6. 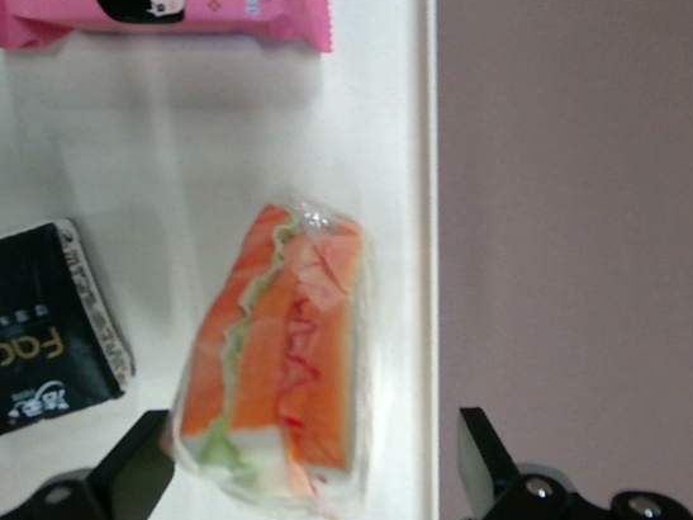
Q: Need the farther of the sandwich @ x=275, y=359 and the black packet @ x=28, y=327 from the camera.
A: The black packet sits farther back.
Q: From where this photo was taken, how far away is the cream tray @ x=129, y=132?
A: I'd say 0.197 meters.
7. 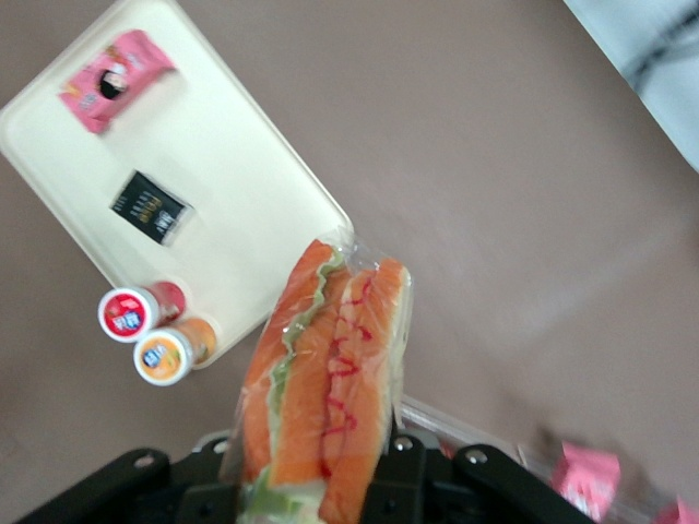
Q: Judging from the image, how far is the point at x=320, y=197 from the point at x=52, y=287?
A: My estimate is 0.344 meters.
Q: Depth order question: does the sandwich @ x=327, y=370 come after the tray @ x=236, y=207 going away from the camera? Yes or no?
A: no
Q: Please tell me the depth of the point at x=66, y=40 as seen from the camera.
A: The camera is 0.482 meters from the point at x=66, y=40.
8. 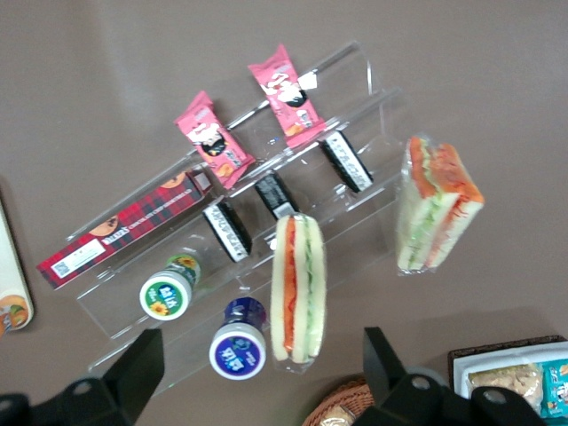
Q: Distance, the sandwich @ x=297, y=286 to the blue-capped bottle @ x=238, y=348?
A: 0.084 meters or so.
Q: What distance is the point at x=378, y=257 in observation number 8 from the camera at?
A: Around 0.560 meters.
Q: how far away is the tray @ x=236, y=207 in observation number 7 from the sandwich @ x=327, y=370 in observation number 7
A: I'd say 0.392 meters.
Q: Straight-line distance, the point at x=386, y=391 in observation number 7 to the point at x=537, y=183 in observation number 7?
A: Somewhere around 0.415 meters.
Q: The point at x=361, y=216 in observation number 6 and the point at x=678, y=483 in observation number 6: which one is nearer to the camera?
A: Should be the point at x=361, y=216 in observation number 6.
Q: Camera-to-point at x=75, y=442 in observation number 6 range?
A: 0.218 meters or so.
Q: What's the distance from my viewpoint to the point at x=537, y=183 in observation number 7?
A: Approximately 0.468 meters.
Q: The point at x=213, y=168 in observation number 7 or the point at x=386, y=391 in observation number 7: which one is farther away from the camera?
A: The farther one is the point at x=213, y=168 in observation number 7.
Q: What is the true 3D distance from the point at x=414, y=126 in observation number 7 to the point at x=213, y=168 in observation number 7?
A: Looks like 0.234 meters.
